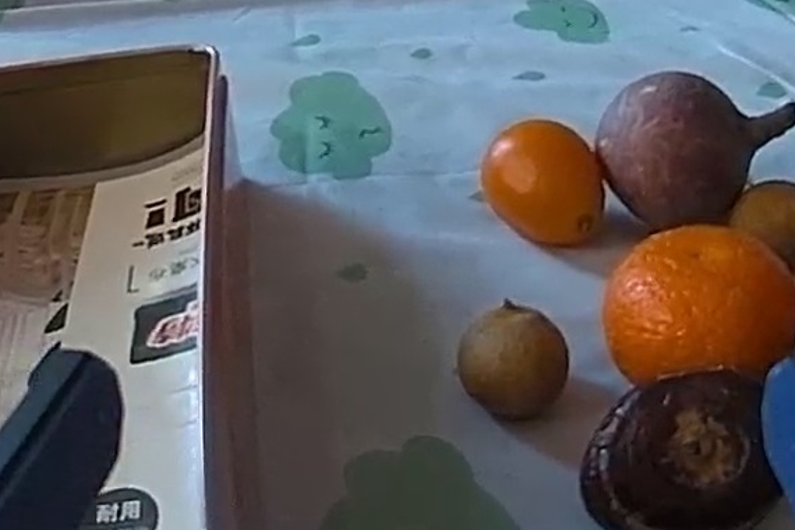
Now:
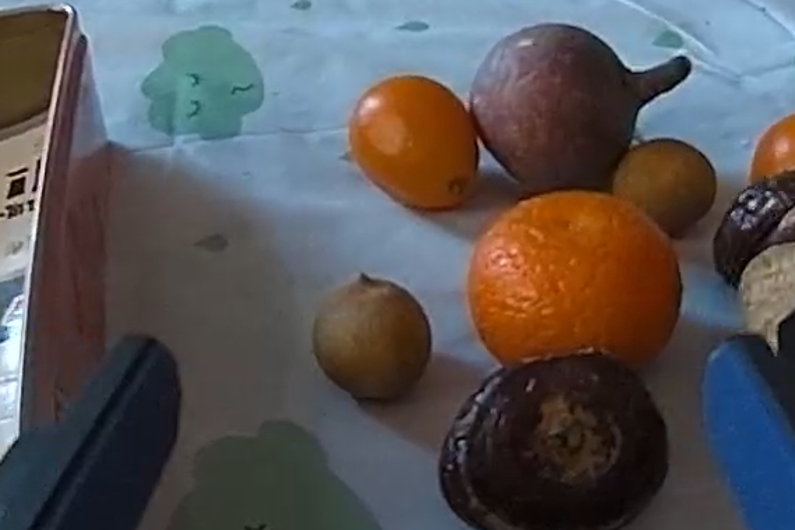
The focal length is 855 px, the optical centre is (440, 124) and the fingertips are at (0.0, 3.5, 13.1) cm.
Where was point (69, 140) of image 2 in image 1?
[221, 172]
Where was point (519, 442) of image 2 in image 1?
[657, 451]
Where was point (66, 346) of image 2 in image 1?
[227, 364]
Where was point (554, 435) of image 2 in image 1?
[688, 444]
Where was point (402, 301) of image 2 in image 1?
[542, 326]
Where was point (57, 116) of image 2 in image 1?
[212, 150]
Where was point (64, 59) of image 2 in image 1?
[212, 96]
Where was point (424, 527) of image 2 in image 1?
out of view
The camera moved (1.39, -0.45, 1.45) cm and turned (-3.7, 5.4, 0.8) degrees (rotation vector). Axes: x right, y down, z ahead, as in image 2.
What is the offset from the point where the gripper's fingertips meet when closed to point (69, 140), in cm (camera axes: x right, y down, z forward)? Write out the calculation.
Match in image 1: (221, 172)
Lens distortion: too large to triangulate
Estimated depth ~ 19.0 cm
Right of the camera ~ -8.8 cm
Down from the camera ~ 0.4 cm
From the fingertips = (right, down, depth) - fingertips = (-8.8, 0.4, 19.0) - (0.0, 3.5, 13.1) = (-8.8, -3.1, 5.9) cm
Between the fingers? no
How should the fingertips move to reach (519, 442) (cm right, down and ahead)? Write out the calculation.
Match in image 1: (657, 451)
Lens distortion: too large to triangulate
Estimated depth ~ 14.2 cm
Right of the camera ~ 1.4 cm
Down from the camera ~ 5.6 cm
From the fingertips = (right, down, depth) - fingertips = (1.4, 5.6, 14.2) - (0.0, 3.5, 13.1) = (1.4, 2.1, 1.1) cm
Between the fingers? no
